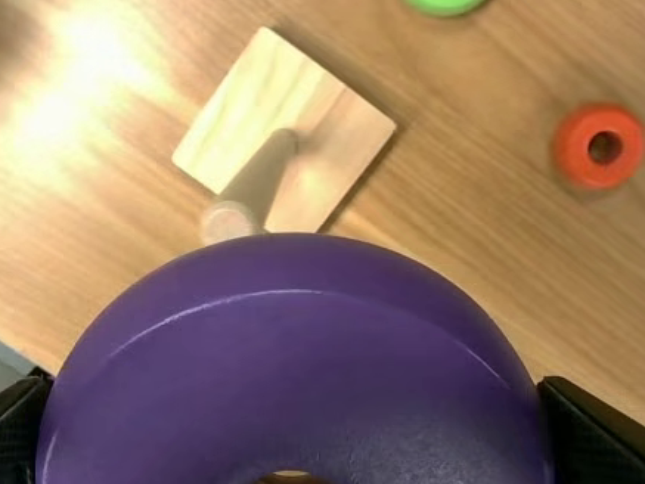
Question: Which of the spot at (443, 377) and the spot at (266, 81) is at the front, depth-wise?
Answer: The spot at (443, 377).

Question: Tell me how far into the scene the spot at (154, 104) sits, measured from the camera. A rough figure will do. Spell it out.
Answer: Two hundred ninety-nine millimetres.

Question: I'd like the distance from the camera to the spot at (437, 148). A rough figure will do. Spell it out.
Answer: Three hundred seven millimetres.

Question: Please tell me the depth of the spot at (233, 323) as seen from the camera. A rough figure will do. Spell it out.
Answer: Seventy-one millimetres.

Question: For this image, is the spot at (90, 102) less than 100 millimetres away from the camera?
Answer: No.

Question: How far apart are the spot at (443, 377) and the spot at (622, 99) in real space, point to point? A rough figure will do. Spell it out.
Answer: Two hundred eighty-one millimetres.

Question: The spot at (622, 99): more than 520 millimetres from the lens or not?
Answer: No.

